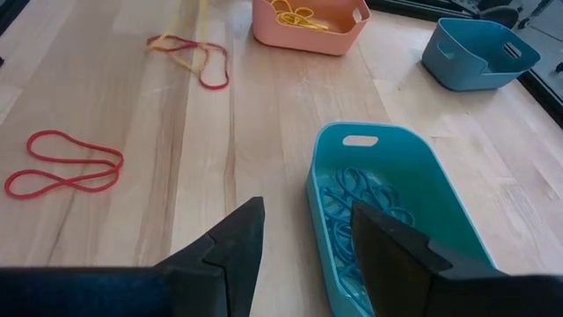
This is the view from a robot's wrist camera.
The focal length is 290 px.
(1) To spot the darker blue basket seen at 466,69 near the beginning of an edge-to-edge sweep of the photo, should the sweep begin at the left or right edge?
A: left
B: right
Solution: B
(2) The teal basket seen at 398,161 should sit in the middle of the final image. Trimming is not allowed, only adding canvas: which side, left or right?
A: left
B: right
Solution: B
